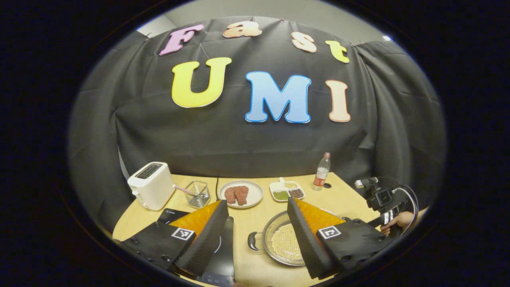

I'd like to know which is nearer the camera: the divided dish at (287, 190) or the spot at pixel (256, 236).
spot at pixel (256, 236)
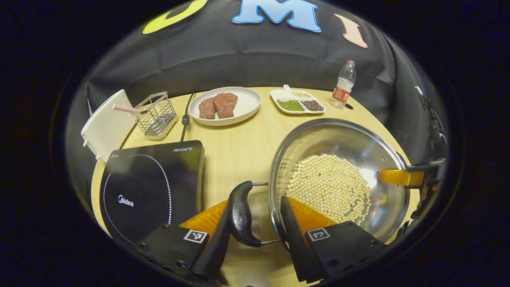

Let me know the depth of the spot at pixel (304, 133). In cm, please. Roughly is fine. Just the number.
19
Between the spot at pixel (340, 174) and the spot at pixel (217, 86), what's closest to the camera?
spot at pixel (340, 174)
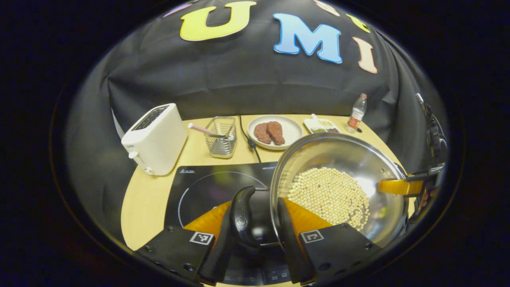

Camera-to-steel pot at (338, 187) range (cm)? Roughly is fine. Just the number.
19
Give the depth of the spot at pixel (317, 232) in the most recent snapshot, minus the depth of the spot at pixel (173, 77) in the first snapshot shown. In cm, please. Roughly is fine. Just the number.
-48
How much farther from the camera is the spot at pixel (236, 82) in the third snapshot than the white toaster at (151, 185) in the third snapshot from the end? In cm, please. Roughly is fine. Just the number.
13
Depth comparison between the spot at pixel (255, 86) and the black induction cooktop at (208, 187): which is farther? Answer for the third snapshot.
spot at pixel (255, 86)
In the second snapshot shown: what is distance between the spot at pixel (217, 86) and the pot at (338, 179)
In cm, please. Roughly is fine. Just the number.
54
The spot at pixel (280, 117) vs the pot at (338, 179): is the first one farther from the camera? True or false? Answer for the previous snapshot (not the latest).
True.
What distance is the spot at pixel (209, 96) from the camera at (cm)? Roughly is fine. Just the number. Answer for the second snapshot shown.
39
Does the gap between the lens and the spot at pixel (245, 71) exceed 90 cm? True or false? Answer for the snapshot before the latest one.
False.
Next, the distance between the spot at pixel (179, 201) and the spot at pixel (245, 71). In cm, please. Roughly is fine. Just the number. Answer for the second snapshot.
51
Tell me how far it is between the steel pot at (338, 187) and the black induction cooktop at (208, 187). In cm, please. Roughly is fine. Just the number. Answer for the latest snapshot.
28
